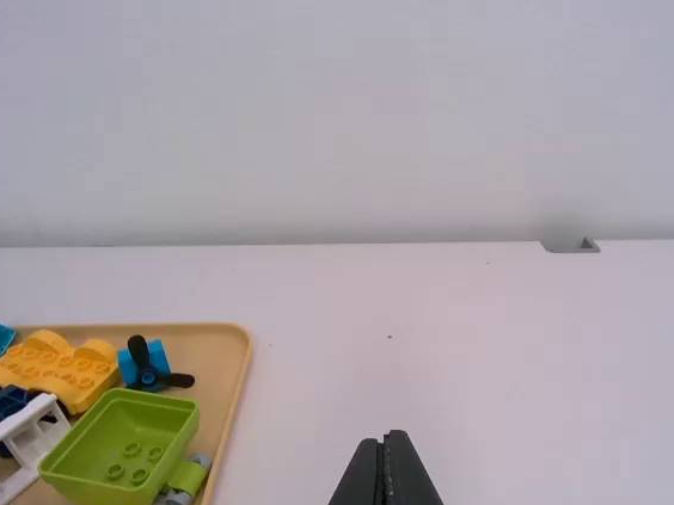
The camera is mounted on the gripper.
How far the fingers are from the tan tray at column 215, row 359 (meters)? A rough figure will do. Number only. 0.32
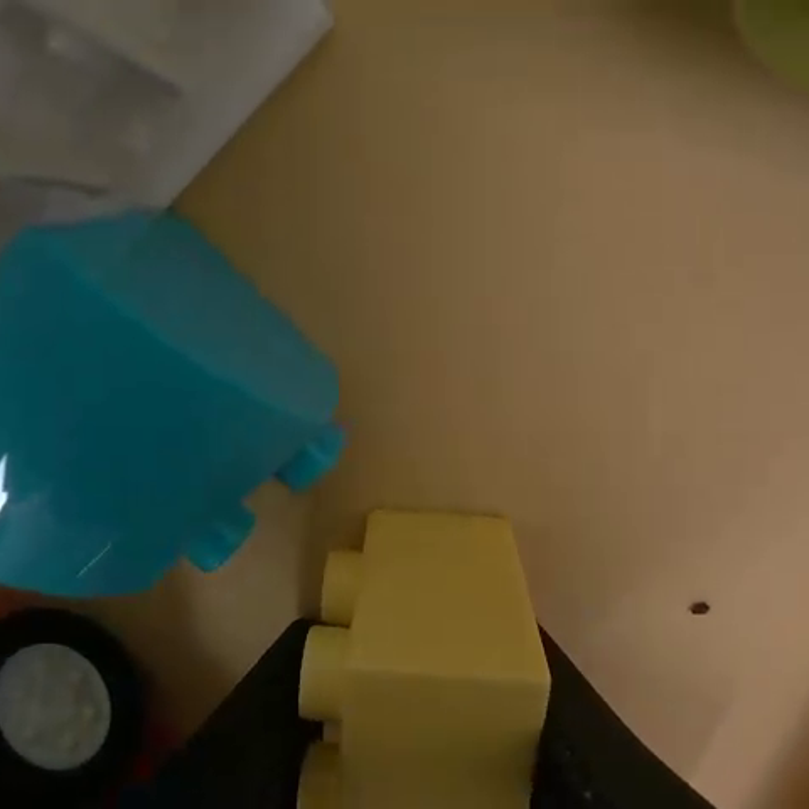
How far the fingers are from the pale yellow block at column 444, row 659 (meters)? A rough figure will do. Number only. 0.03
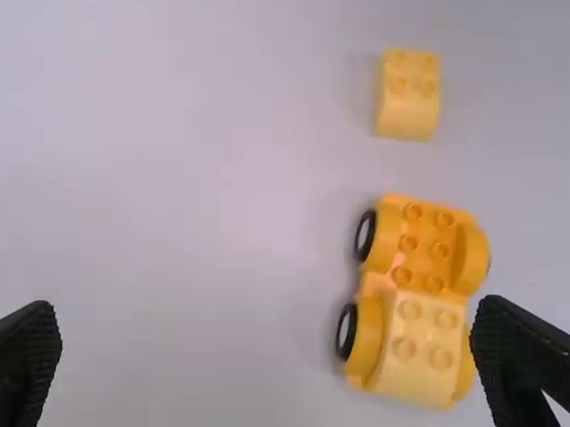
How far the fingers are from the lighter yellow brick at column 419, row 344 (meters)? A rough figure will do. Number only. 0.12
